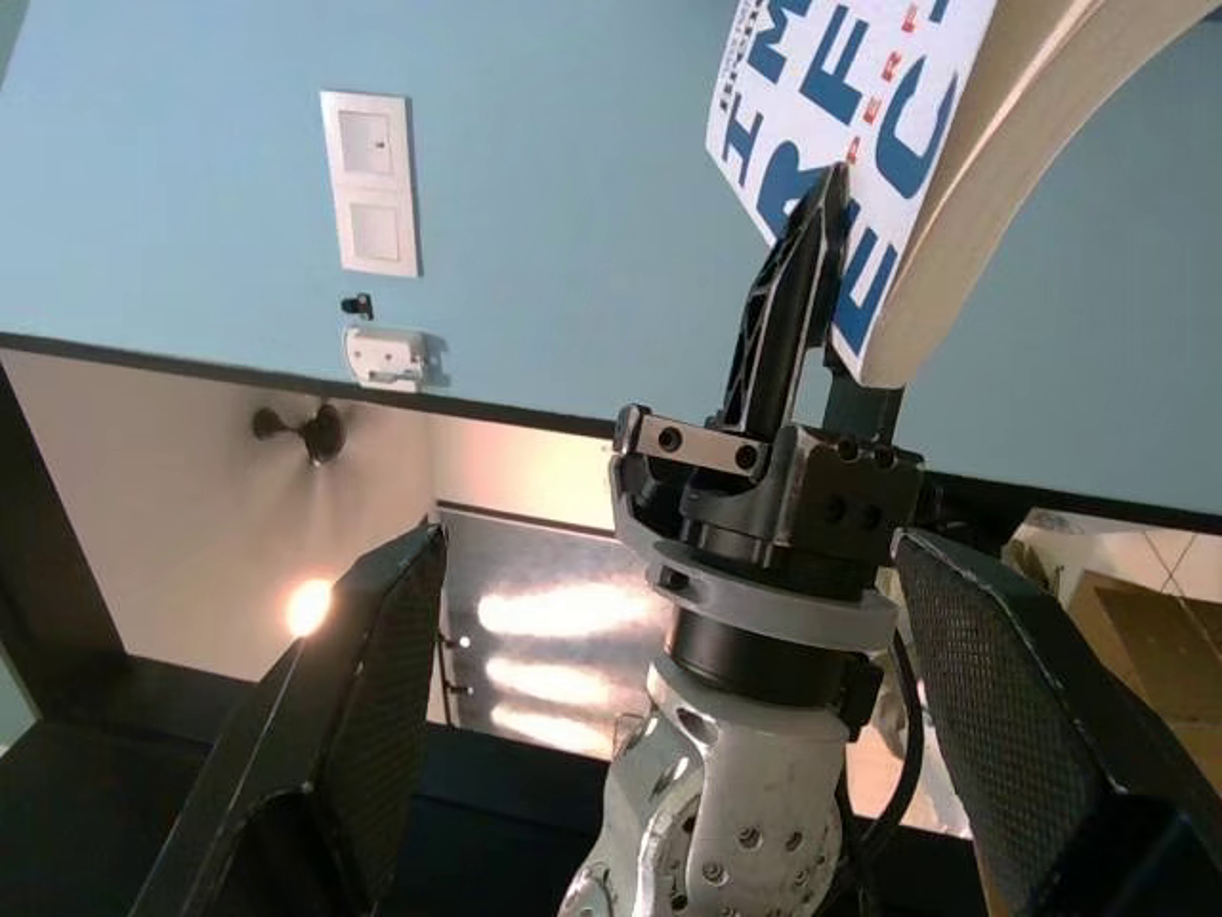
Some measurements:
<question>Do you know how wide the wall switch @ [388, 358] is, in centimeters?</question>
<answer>8.7 cm</answer>
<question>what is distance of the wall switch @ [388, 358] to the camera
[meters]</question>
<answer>0.806 m</answer>
